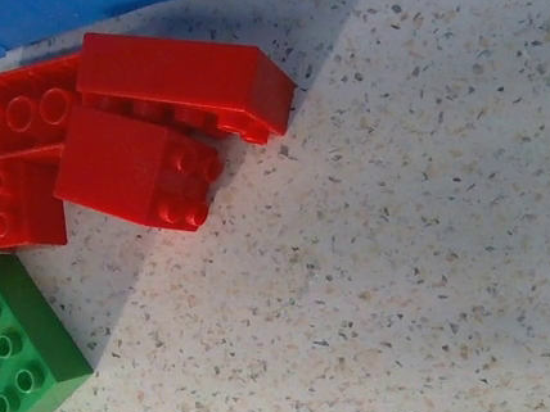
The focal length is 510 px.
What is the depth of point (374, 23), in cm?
16.6
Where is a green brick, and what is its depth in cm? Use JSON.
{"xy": [23, 356], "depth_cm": 18.8}
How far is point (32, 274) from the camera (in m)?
0.21
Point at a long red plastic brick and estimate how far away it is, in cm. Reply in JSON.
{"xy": [220, 89], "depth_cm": 14.9}
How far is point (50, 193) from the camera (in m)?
0.20
